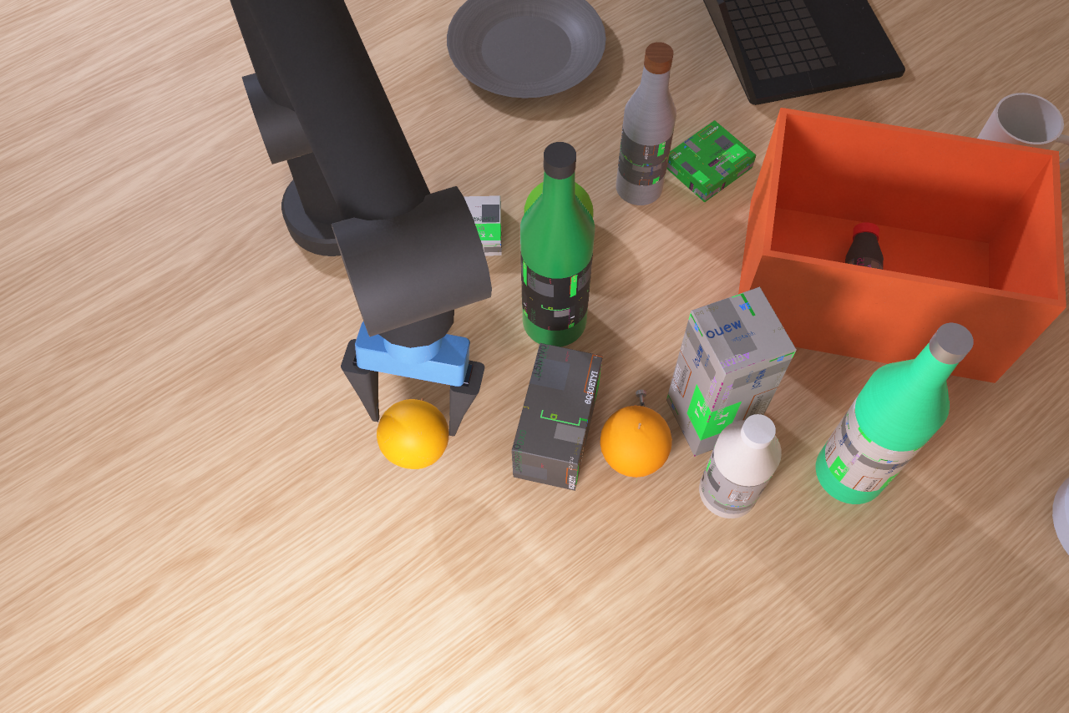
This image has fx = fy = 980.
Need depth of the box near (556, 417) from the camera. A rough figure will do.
1015 mm
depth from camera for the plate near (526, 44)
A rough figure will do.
1359 mm
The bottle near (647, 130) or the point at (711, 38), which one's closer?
the bottle near (647, 130)
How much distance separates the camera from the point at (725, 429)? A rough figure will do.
964 mm
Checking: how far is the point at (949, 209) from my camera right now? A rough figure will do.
1168 mm
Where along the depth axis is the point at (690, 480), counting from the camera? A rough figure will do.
1066 mm
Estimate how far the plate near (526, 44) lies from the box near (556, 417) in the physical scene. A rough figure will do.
603 mm
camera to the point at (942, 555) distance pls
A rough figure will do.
1027 mm
